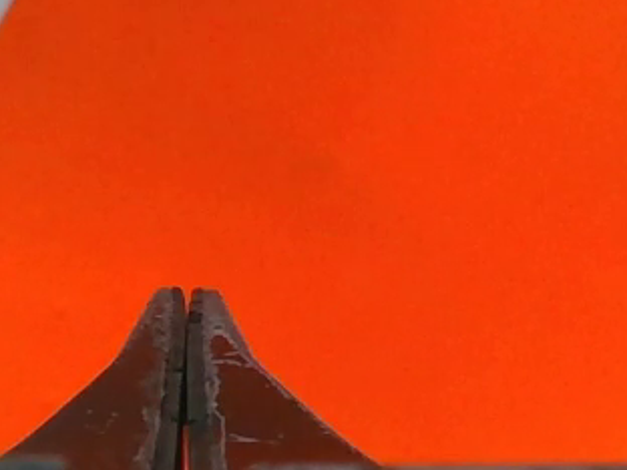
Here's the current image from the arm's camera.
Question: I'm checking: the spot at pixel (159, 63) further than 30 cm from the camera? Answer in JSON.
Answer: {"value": false}

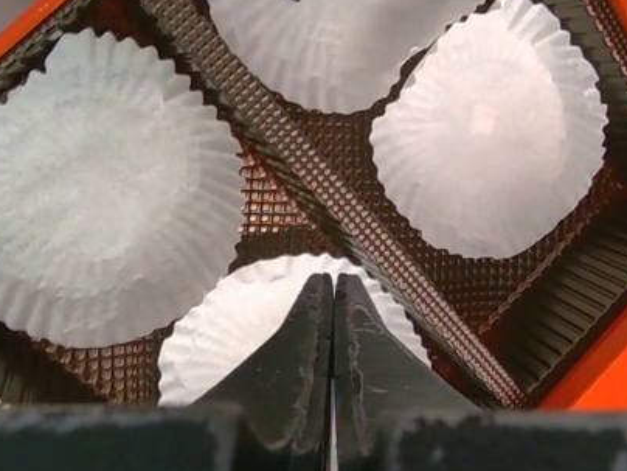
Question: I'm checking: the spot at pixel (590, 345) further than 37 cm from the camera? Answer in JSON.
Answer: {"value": false}

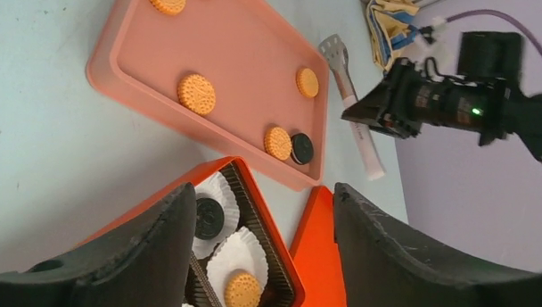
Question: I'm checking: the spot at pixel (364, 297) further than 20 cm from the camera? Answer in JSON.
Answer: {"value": false}

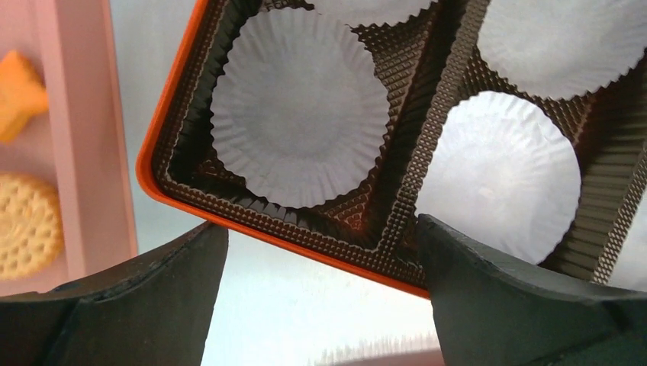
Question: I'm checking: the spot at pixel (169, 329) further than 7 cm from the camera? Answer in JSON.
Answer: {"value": true}

